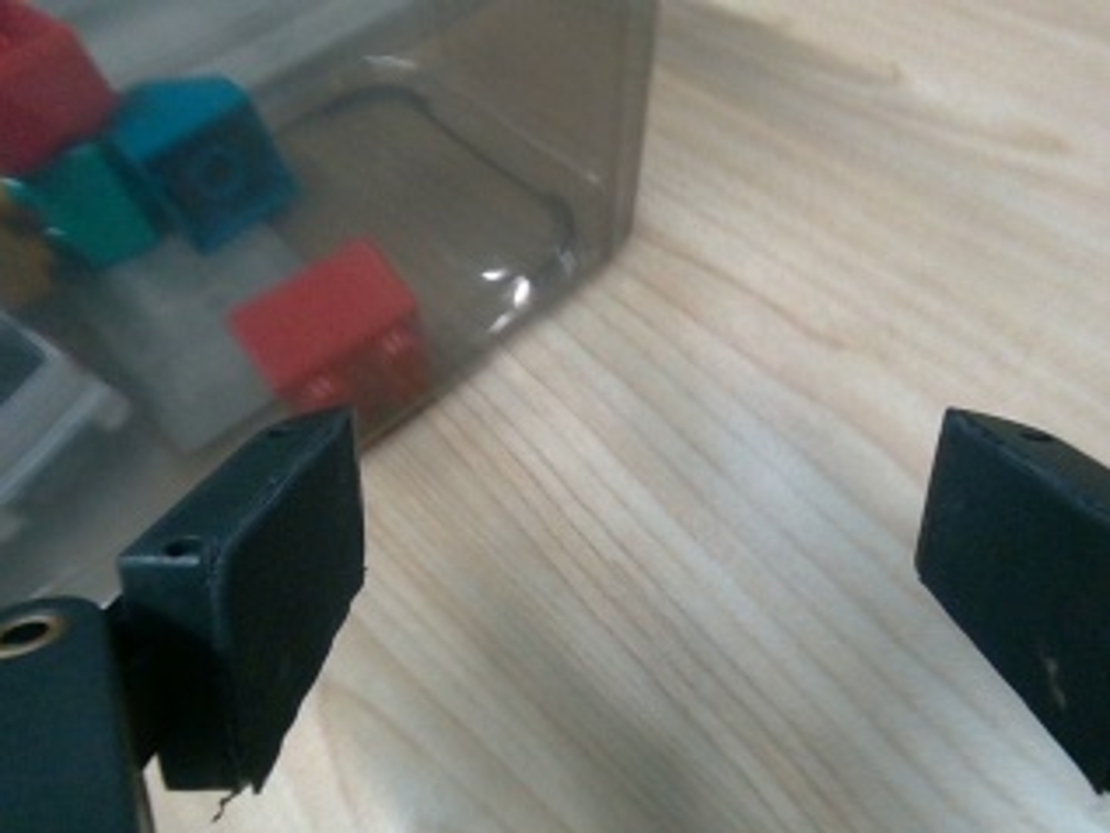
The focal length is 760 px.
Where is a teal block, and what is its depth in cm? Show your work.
Location: (78, 197)
Edge pixels: (55, 161), (114, 265)
Size in the image = √((114 − 55)² + (265 − 161)²) = 120 px
Physical size ≈ 2.9 cm
Depth = focal length × physical size / size in the image = 760 × 2.9 / 120 = 18.4 cm
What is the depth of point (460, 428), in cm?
17.0
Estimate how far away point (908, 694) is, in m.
0.131
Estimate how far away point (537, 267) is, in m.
0.193
